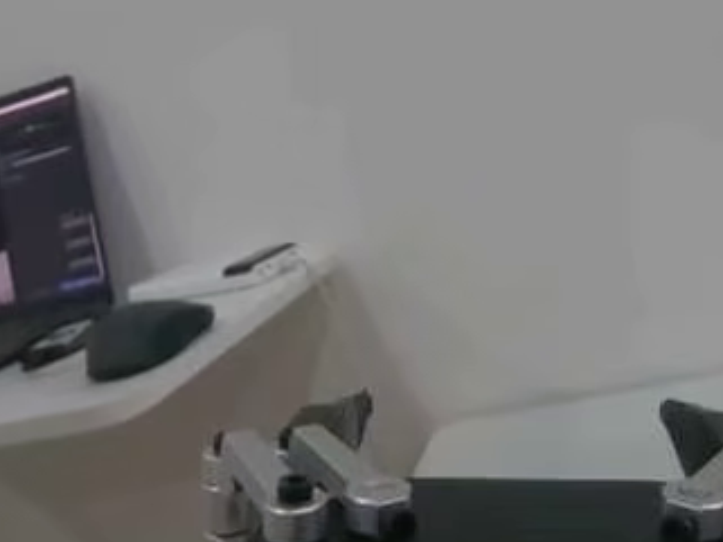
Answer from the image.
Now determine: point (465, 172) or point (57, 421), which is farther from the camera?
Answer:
Point (465, 172) lies farther out.
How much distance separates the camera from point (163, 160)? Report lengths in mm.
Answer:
Point (163, 160) sits about 834mm away.
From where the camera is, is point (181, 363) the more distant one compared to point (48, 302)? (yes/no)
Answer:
no
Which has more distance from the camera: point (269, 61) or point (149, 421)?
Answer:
Point (149, 421) is farther.
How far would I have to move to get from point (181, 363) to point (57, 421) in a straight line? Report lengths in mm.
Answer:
Estimated: 81mm.
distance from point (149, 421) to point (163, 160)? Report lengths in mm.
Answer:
Looks like 306mm.
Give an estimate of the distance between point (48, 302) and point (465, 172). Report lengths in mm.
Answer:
They're about 480mm apart.
